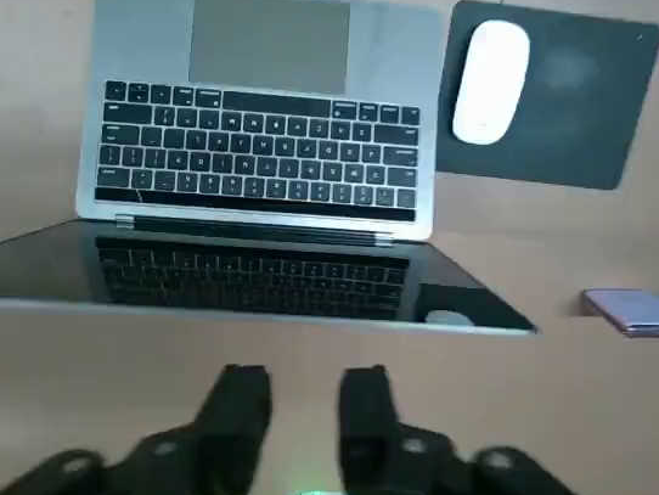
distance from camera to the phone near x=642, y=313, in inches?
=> Around 18.4 in.
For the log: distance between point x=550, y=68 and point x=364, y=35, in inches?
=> Around 7.5 in.
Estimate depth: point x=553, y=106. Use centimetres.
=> Around 46.6 cm.
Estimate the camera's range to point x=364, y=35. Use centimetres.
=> Around 41.2 cm.
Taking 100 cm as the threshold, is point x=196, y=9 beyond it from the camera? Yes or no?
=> No.
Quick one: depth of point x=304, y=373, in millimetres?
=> Around 562 mm.
